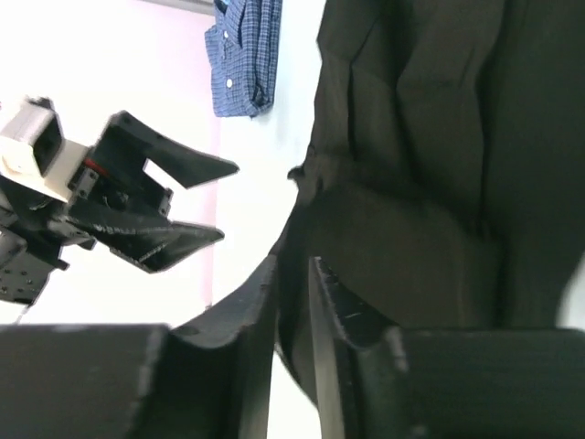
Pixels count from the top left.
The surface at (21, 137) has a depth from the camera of 0.26 meters.
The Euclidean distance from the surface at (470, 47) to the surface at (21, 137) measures 0.30 meters.
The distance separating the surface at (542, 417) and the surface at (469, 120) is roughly 0.18 meters.
